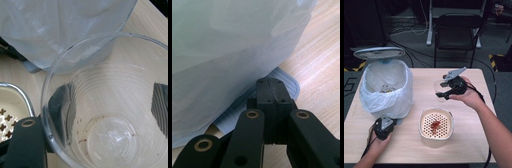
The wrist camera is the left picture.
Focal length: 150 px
what depth is the spot at pixel (19, 145) at -> Roughly 2.3 inches.
Please determine whether the spot at pixel (134, 151) is closer to the camera than the spot at pixel (143, 33). Reply YES or NO. -> YES.
The spot at pixel (102, 108) and the spot at pixel (159, 33): which of them is farther from the lens? -> The spot at pixel (159, 33).
